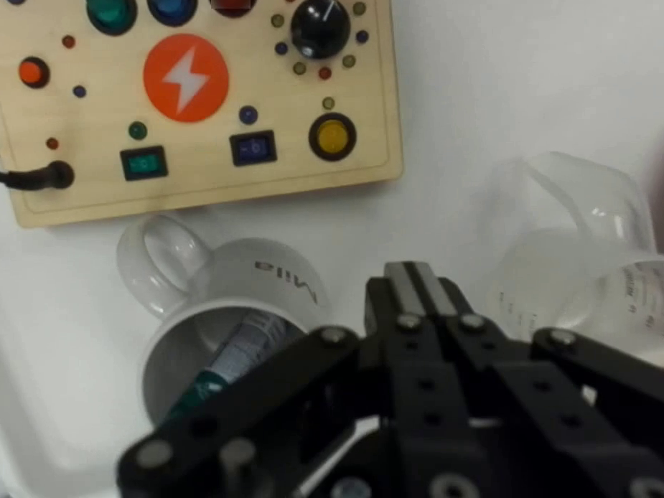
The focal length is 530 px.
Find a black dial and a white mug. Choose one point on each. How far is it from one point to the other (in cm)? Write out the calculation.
Black dial: at (319, 26), depth ~ 23.2 cm
White mug: at (273, 268), depth ~ 25.0 cm
Difference across the image ~ 11.0 cm
Depth difference = 25.0 - 23.2 = 1.8 cm
Total distance = sqrt(difference across the image**2 + depth difference**2) = sqrt(11.0**2 + 1.8**2) = 11.1 cm
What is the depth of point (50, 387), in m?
0.32
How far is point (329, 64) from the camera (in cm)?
24.5
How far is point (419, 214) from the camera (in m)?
0.29
